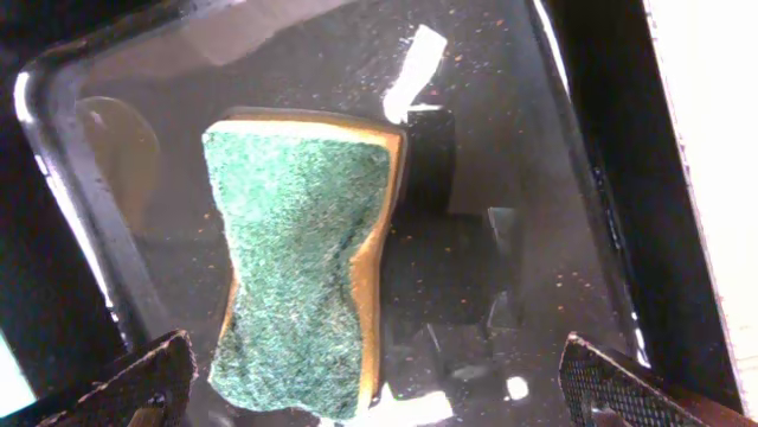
Question: left/right + up/down from the tool axis to the glossy black tray @ (47, 178)
Give it in centimeters. Round it. Don't use digits.
Answer: left twelve centimetres, up three centimetres

Question: How far past the fingertips, in the pointing direction, is the glossy black tray @ (47, 178) (centimeters)? Round it. Don't use digits.
Answer: six centimetres

